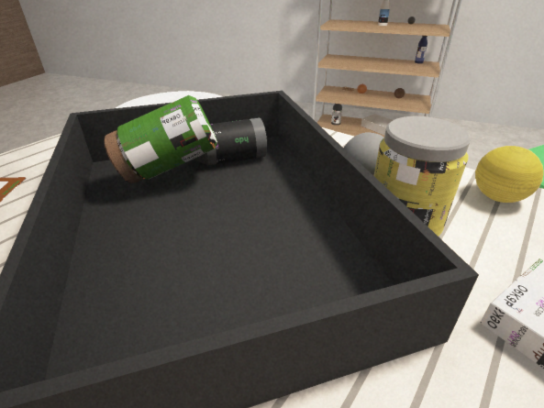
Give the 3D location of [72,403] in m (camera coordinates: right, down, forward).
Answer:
(-0.100, 0.100, 0.178)

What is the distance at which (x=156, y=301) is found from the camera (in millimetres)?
304

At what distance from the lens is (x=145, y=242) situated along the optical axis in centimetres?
36.5

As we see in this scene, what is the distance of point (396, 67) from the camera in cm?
210.9

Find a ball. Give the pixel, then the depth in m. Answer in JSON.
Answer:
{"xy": [509, 173], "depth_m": 0.383}

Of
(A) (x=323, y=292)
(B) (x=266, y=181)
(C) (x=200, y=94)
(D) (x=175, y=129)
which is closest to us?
(A) (x=323, y=292)

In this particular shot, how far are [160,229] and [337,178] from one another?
0.202m

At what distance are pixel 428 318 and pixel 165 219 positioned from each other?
28.2 cm

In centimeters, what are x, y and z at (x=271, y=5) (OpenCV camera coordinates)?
(-0.8, -147.7, 257.8)

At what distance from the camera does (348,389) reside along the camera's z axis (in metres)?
0.245

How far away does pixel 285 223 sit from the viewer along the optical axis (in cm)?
38.9

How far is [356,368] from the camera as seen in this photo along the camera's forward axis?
251mm

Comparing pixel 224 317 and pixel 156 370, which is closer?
pixel 156 370

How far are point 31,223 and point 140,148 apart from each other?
0.144 meters

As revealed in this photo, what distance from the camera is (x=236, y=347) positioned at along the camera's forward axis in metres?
0.193

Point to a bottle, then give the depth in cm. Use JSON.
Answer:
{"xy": [237, 142], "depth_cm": 46.9}

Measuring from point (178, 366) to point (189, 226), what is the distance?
21.3 cm

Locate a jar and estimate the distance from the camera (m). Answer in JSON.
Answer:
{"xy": [423, 165], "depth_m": 0.311}

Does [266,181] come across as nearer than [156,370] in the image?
No

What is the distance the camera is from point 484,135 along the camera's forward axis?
2.361m
